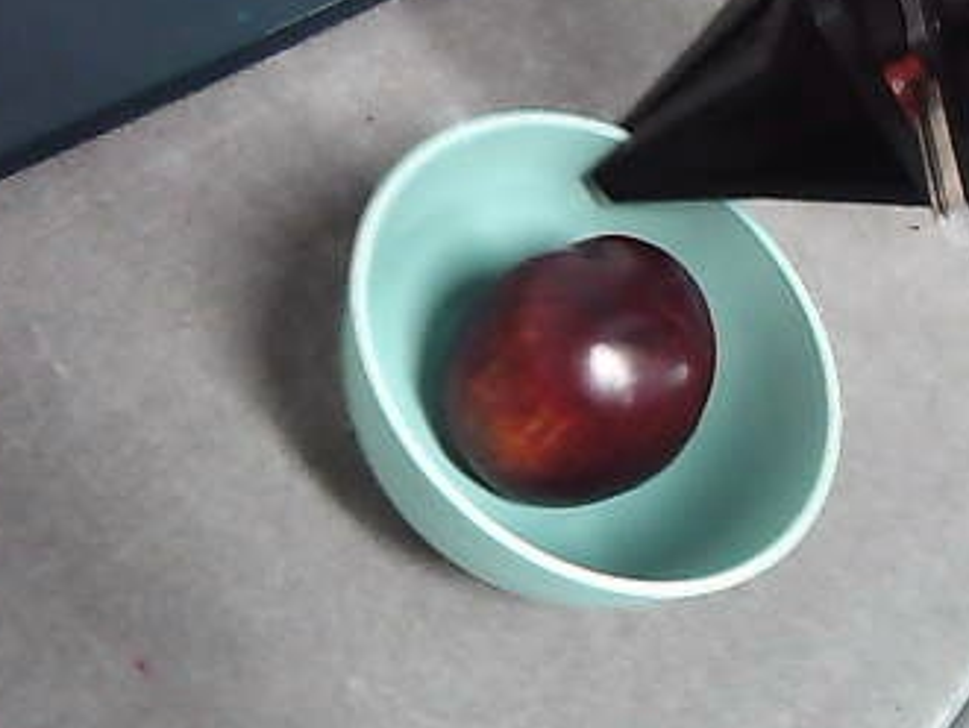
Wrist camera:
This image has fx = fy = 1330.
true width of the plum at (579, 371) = 5.7 centimetres
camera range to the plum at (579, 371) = 29.6 centimetres
